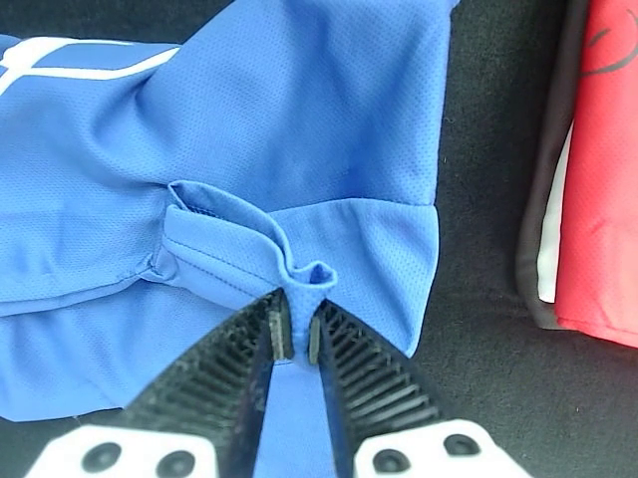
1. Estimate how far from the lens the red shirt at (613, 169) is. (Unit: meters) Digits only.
0.157
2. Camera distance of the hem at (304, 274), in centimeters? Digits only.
13.7
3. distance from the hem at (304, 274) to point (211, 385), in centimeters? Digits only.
5.1
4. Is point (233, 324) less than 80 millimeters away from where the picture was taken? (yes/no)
no
